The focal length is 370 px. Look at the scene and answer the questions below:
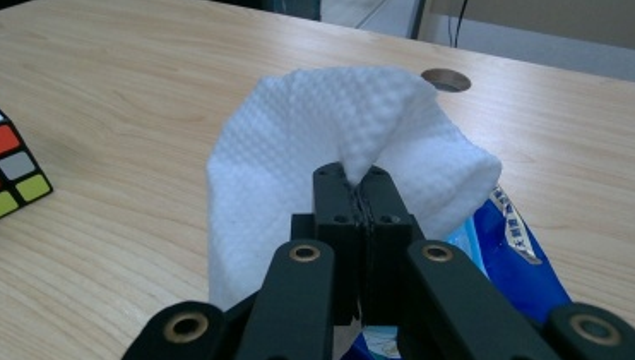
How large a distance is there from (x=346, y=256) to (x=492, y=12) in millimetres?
1557

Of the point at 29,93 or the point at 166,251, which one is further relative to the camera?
the point at 29,93

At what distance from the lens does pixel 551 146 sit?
297mm

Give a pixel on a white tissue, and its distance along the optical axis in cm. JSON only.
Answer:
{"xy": [315, 129], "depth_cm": 12.3}

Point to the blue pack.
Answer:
(514,285)

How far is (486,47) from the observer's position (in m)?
1.477

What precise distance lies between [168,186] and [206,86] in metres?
0.132

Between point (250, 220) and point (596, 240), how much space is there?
222 mm

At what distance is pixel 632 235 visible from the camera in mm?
231

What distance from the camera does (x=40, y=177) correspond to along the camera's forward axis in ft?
0.756

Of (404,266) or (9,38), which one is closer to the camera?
(404,266)

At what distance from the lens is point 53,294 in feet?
0.623

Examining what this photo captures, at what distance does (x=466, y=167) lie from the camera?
11.5 centimetres

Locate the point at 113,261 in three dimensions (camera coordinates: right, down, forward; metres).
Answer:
(-0.112, 0.045, 0.205)

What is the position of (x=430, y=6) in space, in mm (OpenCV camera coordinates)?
(456, -702, 1481)

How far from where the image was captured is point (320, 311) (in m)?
0.056

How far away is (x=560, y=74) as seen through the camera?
389 mm

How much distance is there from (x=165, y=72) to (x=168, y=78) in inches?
0.47

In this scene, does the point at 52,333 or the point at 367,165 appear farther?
the point at 52,333
